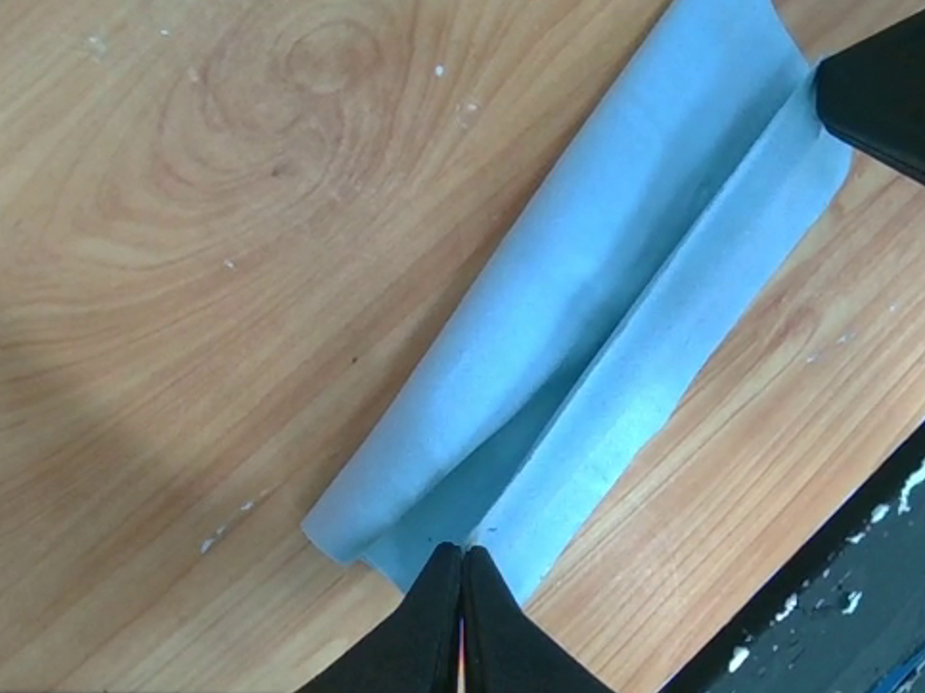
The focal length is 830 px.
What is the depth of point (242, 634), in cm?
15.7
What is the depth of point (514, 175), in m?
0.150
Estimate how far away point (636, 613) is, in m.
0.202
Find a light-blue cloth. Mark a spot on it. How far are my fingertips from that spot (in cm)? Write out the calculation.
Where the fingertips would meet: pixel (456, 557), depth ≈ 14.9 cm
Light-blue cloth: pixel (698, 177), depth ≈ 16.3 cm
Ahead = object depth − fingertip depth = 16.3 − 14.9 = 1.4 cm
Right of the fingertips ≈ 4.7 cm
Down from the fingertips ≈ -7.3 cm
Distance = √(ahead² + right² + down²) = √(1.4² + 4.7² + (-7.3)²) = 8.8 cm
